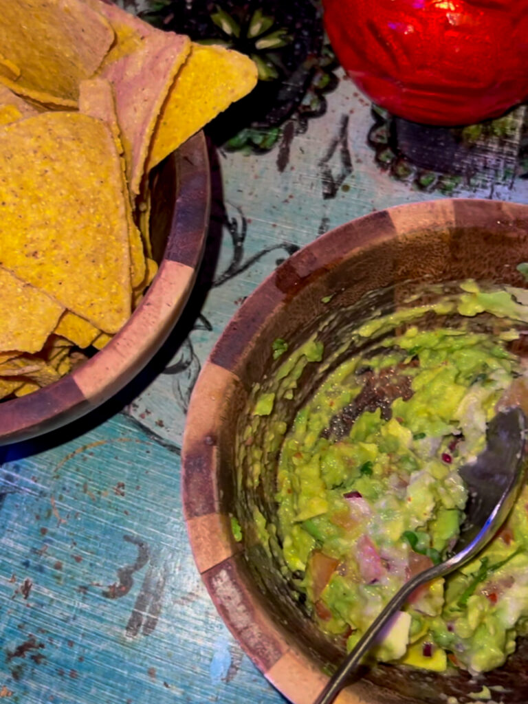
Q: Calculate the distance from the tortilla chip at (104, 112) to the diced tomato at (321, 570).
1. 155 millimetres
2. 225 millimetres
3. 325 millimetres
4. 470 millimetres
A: 1.
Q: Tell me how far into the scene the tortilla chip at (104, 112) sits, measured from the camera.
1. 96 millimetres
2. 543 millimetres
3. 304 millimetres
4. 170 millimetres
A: 3.
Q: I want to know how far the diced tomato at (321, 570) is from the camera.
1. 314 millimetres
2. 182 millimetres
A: 1.
